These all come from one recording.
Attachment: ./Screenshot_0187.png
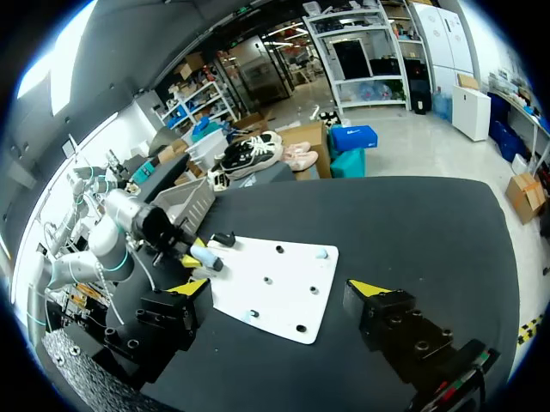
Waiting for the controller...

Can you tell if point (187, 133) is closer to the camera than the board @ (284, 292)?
No.
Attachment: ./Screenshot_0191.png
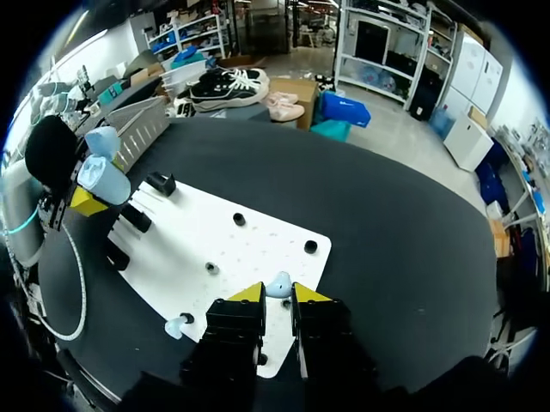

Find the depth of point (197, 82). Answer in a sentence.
Point (197, 82) sits about 0.56 metres away.
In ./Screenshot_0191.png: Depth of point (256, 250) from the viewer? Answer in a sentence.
Point (256, 250) sits about 0.18 metres away.
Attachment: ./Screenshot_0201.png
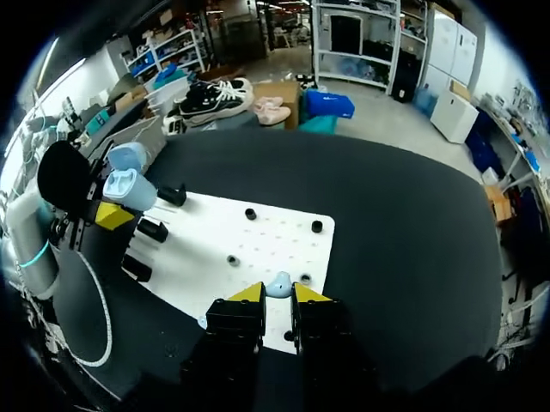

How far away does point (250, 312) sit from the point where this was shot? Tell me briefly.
About 0.08 metres.
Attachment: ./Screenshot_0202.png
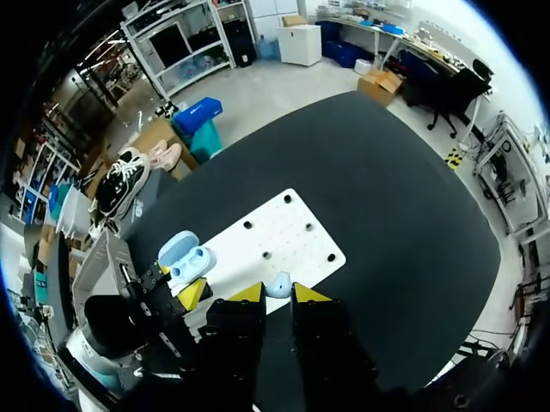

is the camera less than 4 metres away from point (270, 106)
Yes.
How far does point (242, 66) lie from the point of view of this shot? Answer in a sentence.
Its depth is about 2.08 metres.
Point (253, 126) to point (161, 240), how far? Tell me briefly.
About 1.43 metres apart.
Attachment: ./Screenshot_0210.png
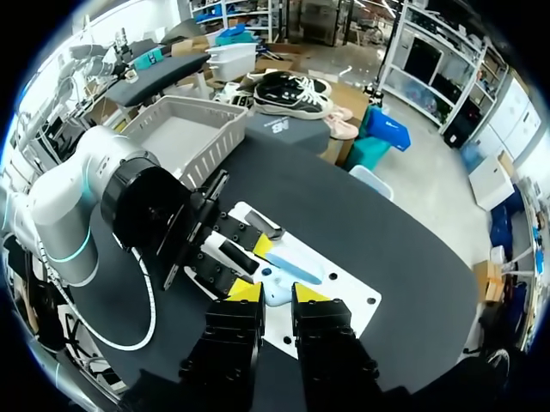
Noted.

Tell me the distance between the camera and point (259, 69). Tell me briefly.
Close to 1.49 metres.
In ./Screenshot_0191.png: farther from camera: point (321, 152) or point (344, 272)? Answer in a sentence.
The more distant is point (321, 152).
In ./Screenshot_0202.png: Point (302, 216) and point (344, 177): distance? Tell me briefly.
Estimated: 0.11 metres.
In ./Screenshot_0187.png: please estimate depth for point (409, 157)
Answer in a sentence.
I'd say 1.35 metres.
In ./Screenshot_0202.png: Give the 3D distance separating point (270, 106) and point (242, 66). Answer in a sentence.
It comes to 1.45 metres.
